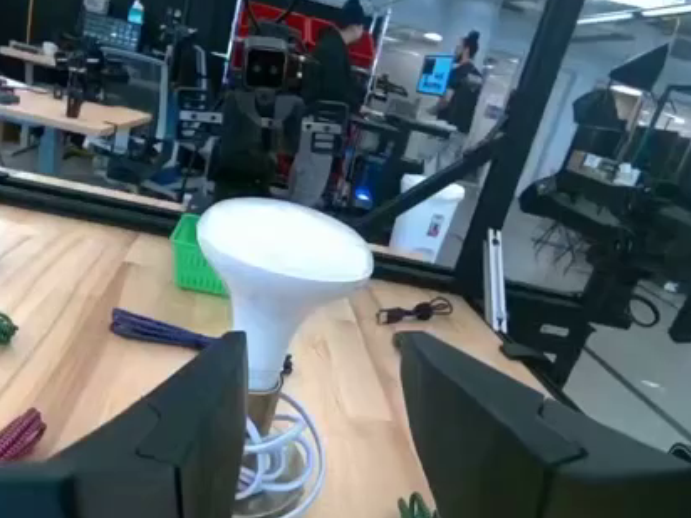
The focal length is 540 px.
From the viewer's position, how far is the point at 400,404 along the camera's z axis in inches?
19.00

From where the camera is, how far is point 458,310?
0.769m

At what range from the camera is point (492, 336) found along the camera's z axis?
71.5 centimetres

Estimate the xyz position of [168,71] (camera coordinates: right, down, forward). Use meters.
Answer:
(-1.187, -1.261, 3.529)

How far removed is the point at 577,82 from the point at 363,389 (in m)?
5.231

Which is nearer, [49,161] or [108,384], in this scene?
[108,384]

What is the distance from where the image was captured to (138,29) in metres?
3.826

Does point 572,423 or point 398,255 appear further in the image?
point 398,255

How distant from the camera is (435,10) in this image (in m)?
4.682

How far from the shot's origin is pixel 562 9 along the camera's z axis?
71.9cm

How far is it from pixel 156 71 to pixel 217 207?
12.059 ft

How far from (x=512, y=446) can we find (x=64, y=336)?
0.443m

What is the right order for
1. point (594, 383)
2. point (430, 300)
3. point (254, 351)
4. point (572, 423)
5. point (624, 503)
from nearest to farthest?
1. point (624, 503)
2. point (572, 423)
3. point (254, 351)
4. point (430, 300)
5. point (594, 383)

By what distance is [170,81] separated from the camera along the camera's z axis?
11.584 feet

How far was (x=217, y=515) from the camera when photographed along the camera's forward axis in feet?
0.248

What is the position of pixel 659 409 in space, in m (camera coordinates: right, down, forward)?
(1.518, 0.737, 2.821)

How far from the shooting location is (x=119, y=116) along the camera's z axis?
6.759ft

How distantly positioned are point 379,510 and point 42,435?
0.218 meters

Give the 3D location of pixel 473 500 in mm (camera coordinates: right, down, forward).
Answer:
(18, 34, 79)

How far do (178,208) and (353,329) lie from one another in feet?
1.251

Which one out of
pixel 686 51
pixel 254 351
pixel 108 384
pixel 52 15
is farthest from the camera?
pixel 686 51

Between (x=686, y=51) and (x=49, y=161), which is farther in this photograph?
(x=686, y=51)

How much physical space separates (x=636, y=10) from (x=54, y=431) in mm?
5666
